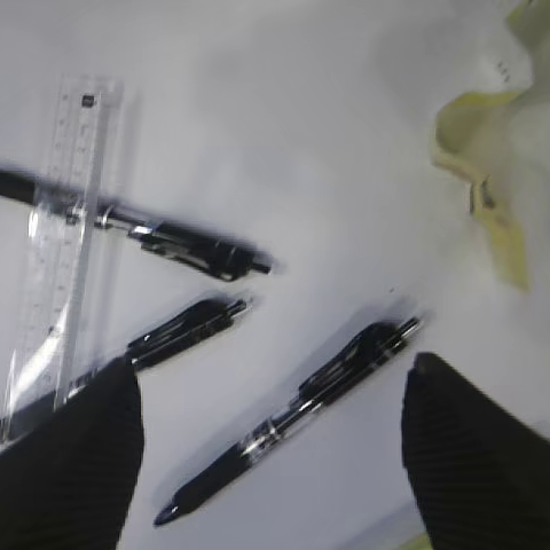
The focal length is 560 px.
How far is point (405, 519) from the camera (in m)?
0.245
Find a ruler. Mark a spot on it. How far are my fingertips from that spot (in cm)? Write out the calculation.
Where the fingertips would meet: pixel (268, 371), depth ≈ 12.1 cm
Ruler: pixel (40, 367), depth ≈ 26.9 cm
Ahead = object depth − fingertip depth = 26.9 − 12.1 = 14.8 cm
Right of the fingertips ≈ -10.9 cm
Down from the fingertips ≈ 2.9 cm
Total distance = √(ahead² + right² + down²) = √(14.8² + (-10.9)² + 2.9²) = 18.6 cm
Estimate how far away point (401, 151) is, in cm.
23.3
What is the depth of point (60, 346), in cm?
26.6
